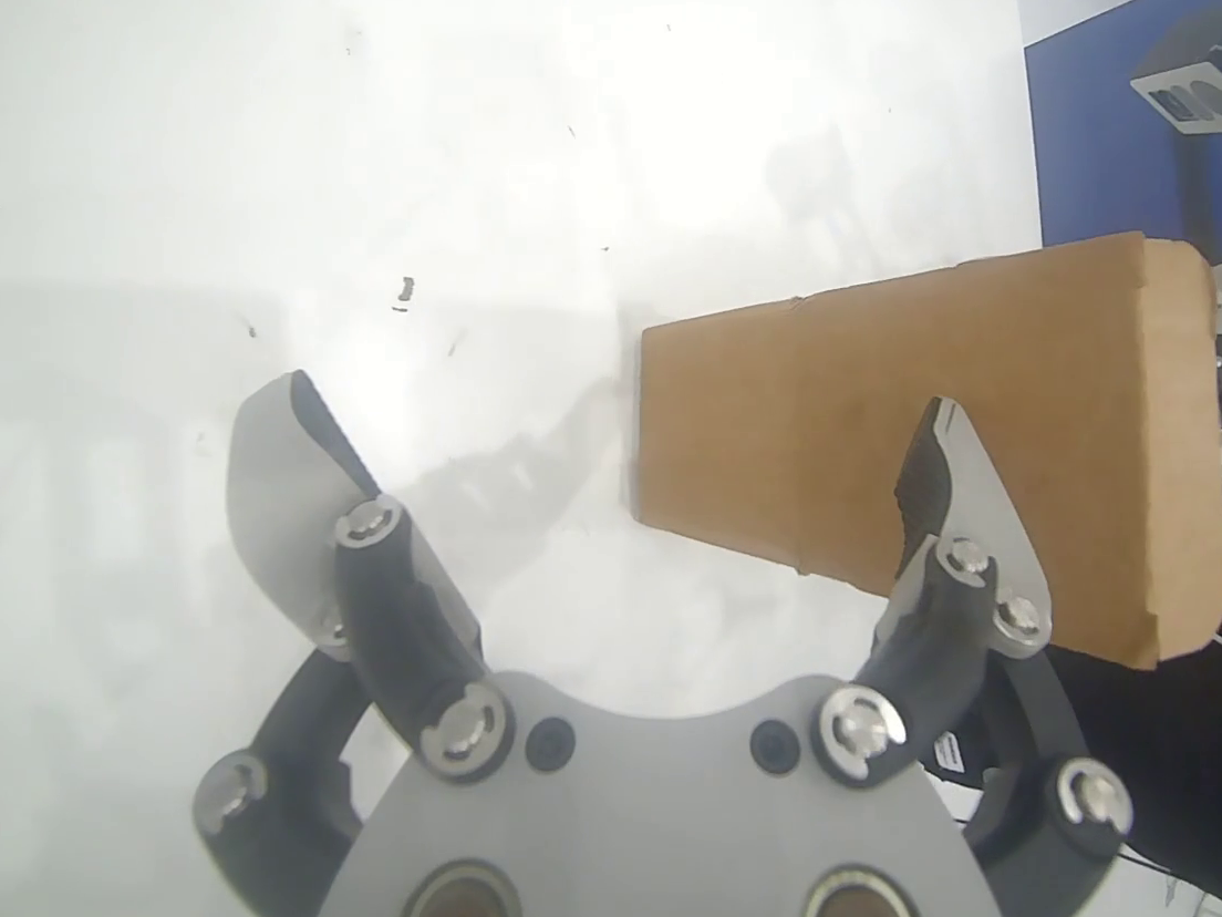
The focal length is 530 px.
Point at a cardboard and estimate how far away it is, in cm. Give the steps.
Pixel: (777, 425)
Opposite edges: (638, 473), (1220, 447)
Apparent size = sqrt((1220 - 638)^2 + (473 - 447)^2) = 583 px
Real size: about 16.6 cm
Depth = focal length * real size / apparent size = 530 * 16.6 / 583 = 15.1 cm
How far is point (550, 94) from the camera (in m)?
0.20
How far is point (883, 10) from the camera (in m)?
0.34
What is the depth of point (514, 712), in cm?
6.1
